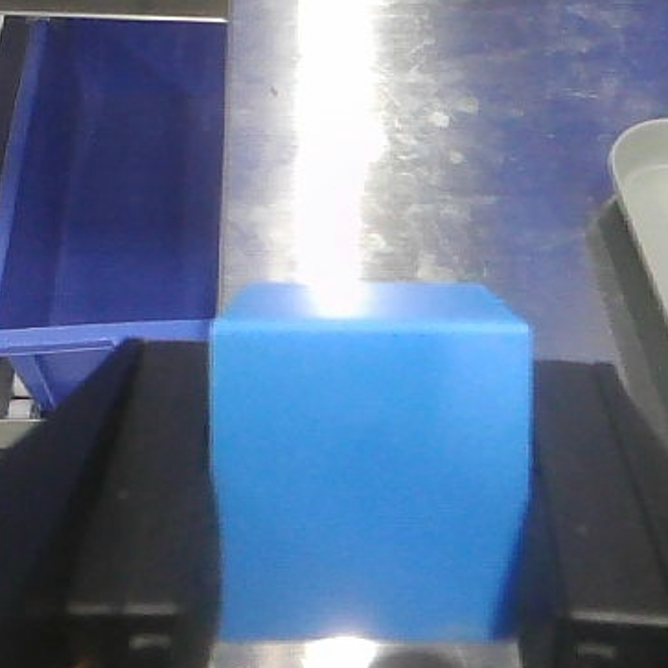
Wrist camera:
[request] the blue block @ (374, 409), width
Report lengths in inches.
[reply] 1.3 in
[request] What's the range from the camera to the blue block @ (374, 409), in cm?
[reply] 9.5 cm
